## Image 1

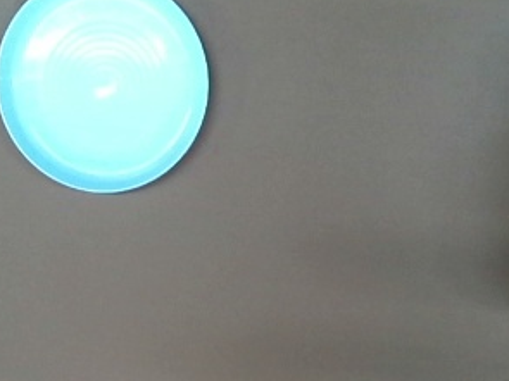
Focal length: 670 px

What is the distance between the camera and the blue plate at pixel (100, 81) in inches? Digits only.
23.4
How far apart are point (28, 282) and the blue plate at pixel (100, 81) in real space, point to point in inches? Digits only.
7.8
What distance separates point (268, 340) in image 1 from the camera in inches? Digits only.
24.8
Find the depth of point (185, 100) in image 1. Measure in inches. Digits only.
23.5
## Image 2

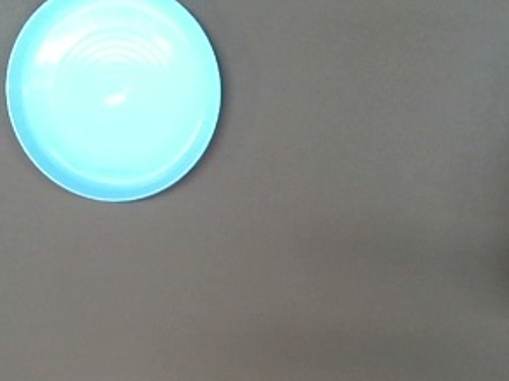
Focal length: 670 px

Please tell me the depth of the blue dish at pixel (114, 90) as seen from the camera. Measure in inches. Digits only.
23.3
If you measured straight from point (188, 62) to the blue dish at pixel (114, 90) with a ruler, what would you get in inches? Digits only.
2.7
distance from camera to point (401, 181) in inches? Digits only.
24.2
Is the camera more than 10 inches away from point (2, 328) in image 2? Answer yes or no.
Yes
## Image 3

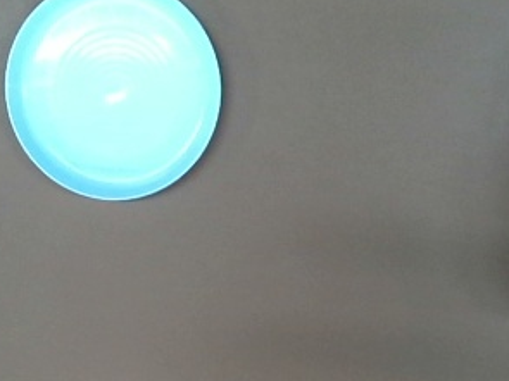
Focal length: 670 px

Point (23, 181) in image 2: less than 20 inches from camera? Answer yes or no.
No
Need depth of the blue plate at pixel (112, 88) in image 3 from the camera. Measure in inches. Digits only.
23.1
